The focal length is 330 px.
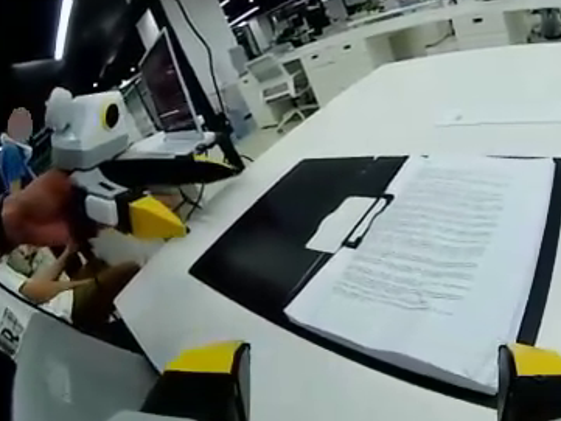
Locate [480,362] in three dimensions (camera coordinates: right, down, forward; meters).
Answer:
(0.136, 0.112, 0.184)

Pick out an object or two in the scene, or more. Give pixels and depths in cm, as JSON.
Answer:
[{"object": "pages", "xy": [448, 249], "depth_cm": 28.6}]

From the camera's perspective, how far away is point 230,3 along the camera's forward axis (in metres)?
4.922

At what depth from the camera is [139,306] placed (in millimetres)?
527

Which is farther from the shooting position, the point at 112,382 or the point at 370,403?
the point at 112,382

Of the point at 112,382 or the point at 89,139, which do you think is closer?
the point at 89,139

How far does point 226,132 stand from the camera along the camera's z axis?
2.684 ft

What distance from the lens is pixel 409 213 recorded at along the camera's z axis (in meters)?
0.359

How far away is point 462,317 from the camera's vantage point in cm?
22.1

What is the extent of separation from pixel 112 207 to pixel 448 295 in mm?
282

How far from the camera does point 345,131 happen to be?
69.9 cm

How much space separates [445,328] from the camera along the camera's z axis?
0.730 feet

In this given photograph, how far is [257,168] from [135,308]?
413mm

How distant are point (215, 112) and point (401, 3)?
5.124 m

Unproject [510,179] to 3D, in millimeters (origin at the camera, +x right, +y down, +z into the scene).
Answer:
(264, -37, 313)

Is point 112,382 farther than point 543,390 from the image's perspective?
Yes

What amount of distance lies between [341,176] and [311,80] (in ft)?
8.777

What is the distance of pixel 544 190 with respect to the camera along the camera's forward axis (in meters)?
0.270
